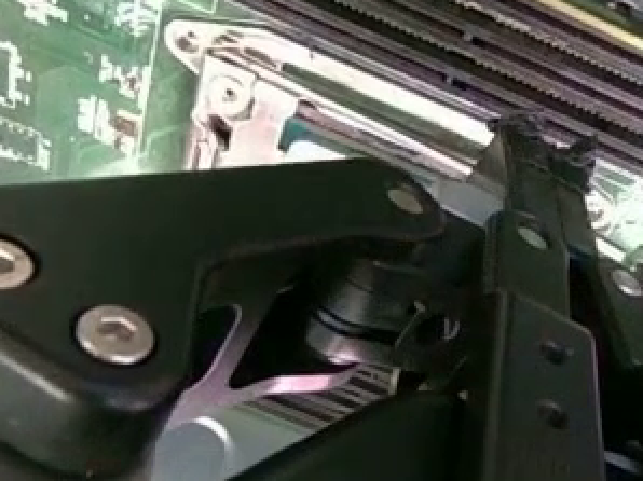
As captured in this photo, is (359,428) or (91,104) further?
(91,104)

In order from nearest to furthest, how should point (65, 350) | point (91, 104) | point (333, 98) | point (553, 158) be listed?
point (65, 350)
point (553, 158)
point (333, 98)
point (91, 104)

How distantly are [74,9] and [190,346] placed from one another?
0.437 feet

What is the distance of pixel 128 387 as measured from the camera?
71mm

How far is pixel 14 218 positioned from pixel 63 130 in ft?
0.451

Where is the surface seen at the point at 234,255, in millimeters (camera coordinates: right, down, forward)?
(-9, 2, 90)

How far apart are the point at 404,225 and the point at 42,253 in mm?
44

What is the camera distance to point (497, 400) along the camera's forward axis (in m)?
0.078

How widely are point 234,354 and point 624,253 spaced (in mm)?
118

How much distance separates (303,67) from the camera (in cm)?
18.0

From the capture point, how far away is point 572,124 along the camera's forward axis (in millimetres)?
166

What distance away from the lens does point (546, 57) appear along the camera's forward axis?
0.521 feet

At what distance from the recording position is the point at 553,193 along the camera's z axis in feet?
0.434

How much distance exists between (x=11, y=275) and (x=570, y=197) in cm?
9.1

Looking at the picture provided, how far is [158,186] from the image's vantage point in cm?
9.4

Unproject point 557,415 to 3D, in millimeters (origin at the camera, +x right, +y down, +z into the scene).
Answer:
(23, 17, 80)

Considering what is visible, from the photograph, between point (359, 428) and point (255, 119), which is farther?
point (255, 119)

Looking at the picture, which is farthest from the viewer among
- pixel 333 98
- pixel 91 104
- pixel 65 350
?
pixel 91 104

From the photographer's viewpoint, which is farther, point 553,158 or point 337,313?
point 553,158

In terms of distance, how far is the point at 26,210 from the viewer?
0.275 feet

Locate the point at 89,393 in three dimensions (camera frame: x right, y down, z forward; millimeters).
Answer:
(-18, 12, 70)

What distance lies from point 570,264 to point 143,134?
11.8 centimetres

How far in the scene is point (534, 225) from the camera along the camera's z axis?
12.0 cm
